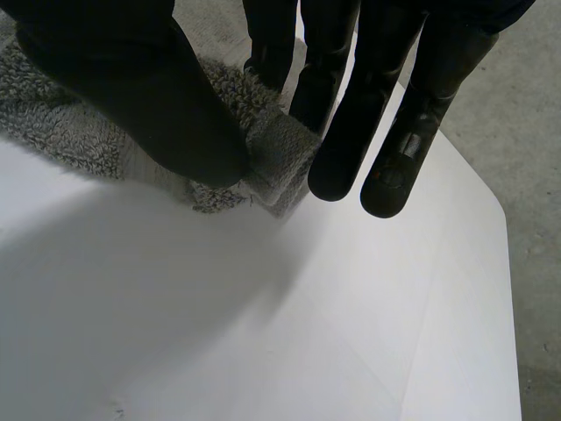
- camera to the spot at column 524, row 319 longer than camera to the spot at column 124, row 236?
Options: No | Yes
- Yes
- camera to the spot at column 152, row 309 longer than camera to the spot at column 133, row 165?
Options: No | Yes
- No
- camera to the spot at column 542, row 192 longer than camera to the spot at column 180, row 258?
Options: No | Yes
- Yes
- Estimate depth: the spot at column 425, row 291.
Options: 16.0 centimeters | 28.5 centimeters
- 28.5 centimeters
